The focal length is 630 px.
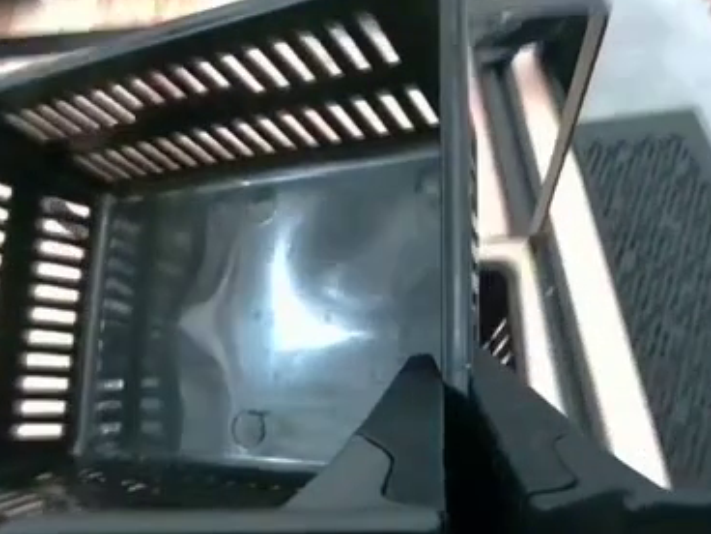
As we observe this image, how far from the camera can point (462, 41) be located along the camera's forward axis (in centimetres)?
11.1

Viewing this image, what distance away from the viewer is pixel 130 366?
0.191 meters

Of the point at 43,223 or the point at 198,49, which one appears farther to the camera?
the point at 43,223

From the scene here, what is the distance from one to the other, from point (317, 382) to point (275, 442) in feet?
0.065

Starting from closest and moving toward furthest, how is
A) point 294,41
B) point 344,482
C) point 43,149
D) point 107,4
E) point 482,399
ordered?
1. point 344,482
2. point 482,399
3. point 294,41
4. point 43,149
5. point 107,4

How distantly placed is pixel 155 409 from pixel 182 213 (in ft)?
0.195

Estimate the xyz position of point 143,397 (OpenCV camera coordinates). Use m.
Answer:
(-0.063, 0.039, 0.186)

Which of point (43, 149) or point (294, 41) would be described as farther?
point (43, 149)

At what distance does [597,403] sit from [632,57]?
4.579ft

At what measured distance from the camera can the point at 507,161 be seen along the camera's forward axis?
1.193 feet

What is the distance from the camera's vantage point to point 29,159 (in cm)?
19.4

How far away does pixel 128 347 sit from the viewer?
193 millimetres

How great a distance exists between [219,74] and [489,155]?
25.3 cm

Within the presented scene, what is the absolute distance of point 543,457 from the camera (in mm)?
67

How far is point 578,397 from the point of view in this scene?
281mm

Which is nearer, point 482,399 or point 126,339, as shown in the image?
point 482,399

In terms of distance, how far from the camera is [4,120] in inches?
7.08

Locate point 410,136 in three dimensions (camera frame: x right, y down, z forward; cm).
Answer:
(1.4, -3.4, 16.2)

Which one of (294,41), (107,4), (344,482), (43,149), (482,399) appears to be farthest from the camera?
(107,4)

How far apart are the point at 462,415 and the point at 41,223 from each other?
6.25 inches

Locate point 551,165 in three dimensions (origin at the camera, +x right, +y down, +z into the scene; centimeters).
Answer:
(10.9, -5.7, 34.6)

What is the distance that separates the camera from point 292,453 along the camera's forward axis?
162mm
